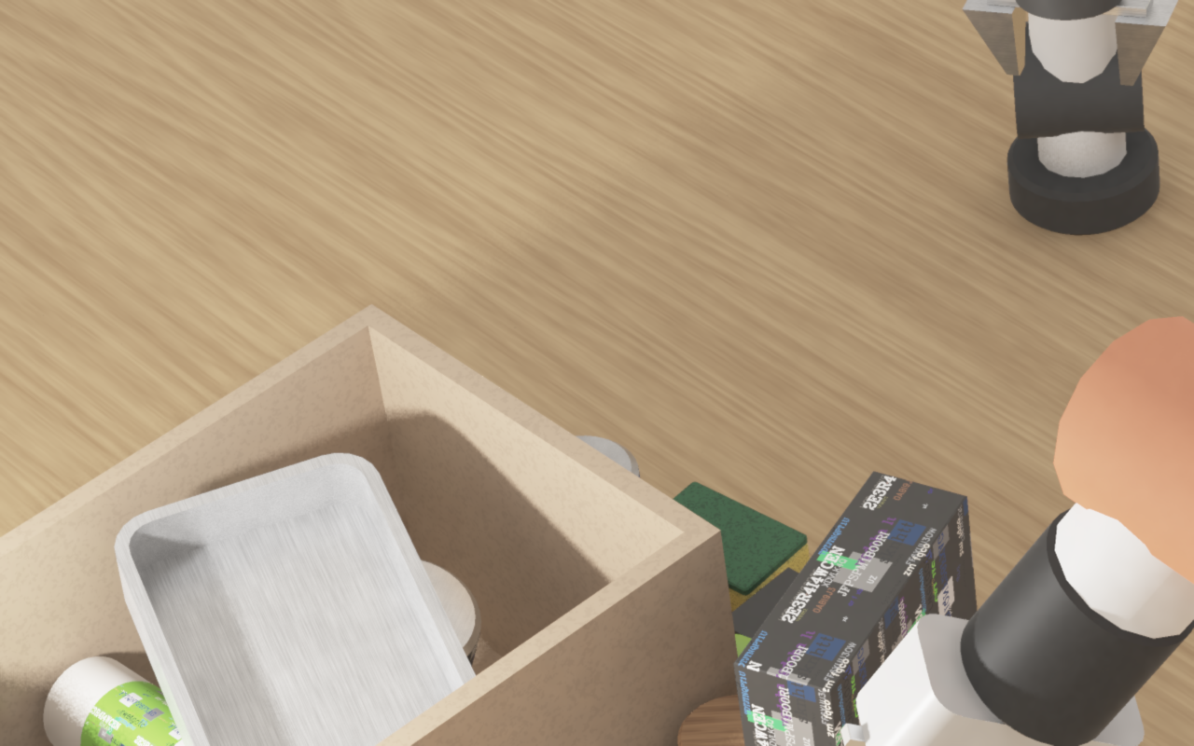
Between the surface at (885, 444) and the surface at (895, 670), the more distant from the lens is the surface at (885, 444).
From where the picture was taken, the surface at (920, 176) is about 2.8 m away.
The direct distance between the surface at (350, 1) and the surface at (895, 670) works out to 1.4 m.
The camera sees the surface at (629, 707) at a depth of 2.3 m.
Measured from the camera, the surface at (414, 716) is 2.3 m away.
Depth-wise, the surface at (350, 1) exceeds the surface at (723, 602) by 0.8 m.
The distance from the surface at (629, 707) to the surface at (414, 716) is 0.1 m.
